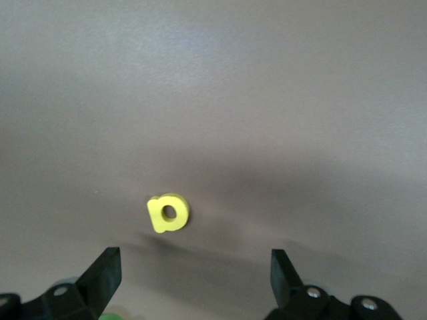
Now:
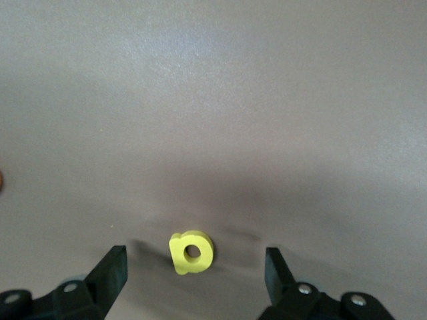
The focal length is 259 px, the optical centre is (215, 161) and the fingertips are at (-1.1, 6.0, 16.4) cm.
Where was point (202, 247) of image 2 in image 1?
[177, 207]
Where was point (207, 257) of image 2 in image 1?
[182, 216]
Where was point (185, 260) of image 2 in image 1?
[162, 219]
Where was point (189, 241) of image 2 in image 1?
[166, 201]
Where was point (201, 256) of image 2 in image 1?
[177, 215]
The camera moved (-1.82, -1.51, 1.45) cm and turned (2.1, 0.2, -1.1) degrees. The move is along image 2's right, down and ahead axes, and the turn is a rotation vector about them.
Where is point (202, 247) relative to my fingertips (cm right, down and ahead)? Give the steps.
Same point in image 1: (177, 207)
Lens distortion: small
Corrected for the turn = (177, 207) rotated by (-2.1, -0.2, 1.1) degrees = (175, 216)
Disparity in y = 216 - 247 = -31 px
Pixels from centre = 216 - 161 = 55 px
Depth = (focal length × move down - pixels from centre × move ahead) / disparity = (259 × (-1.51) - 55 × 1.45) / (-31) = (-391.09 - 79.75) / (-31) = -470.84 / (-31) = 15.2 cm
Right of the camera = (x - centre x) × depth / focal length = (202 - 215) × 15.2 / 259 = -0.8 cm
Down from the camera = (y - centre y) × depth / focal length = (247 - 161) × 15.2 / 259 = 5.0 cm
From the fingertips = (right, down, depth) - fingertips = (-0.8, 5.0, 15.2) - (-1.1, 6.0, 16.4) = (0.3, -1.0, -1.2) cm
Between the fingers? maybe
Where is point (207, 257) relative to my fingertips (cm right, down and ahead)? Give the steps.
Same point in image 1: (182, 216)
Lens distortion: small
Corrected for the turn = (182, 216) rotated by (-2.1, -0.2, 1.1) degrees = (180, 225)
Disparity in y = 225 - 257 = -32 px
Pixels from centre = 225 - 161 = 64 px
Depth = (focal length × move down - pixels from centre × move ahead) / disparity = (259 × (-1.51) - 64 × 1.45) / (-32) = (-391.09 - 92.8) / (-32) = -483.89 / (-32) = 15.1 cm
Right of the camera = (x - centre x) × depth / focal length = (207 - 215) × 15.1 / 259 = -0.5 cm
Down from the camera = (y - centre y) × depth / focal length = (257 - 161) × 15.1 / 259 = 5.6 cm
From the fingertips = (right, down, depth) - fingertips = (-0.5, 5.6, 15.1) - (-1.1, 6.0, 16.4) = (0.6, -0.4, -1.3) cm
Between the fingers? yes
